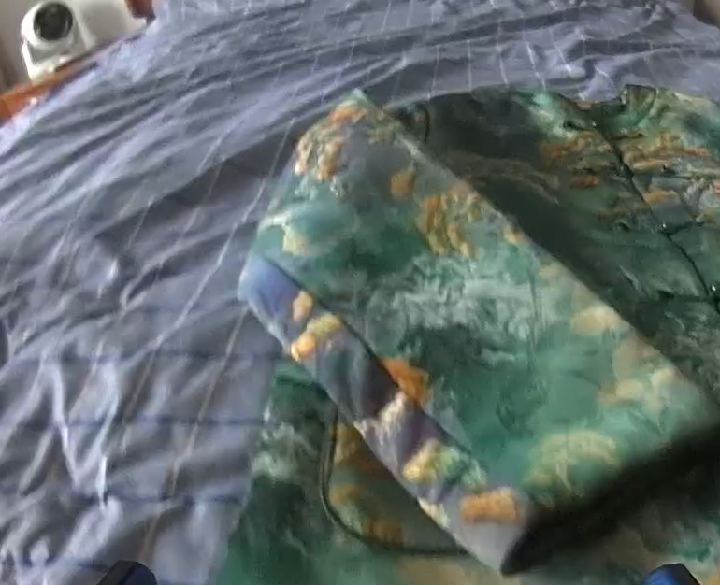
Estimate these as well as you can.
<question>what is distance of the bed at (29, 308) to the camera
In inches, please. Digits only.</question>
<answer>16.7</answer>
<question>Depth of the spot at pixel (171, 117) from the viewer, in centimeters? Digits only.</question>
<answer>71.5</answer>
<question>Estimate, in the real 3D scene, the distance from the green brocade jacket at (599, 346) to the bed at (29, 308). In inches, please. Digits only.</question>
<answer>16.6</answer>
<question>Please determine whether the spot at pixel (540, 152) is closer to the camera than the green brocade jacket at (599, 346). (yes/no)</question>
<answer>No.</answer>
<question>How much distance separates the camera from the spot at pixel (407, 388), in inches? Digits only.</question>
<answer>9.9</answer>
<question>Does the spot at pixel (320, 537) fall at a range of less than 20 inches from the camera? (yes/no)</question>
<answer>Yes.</answer>
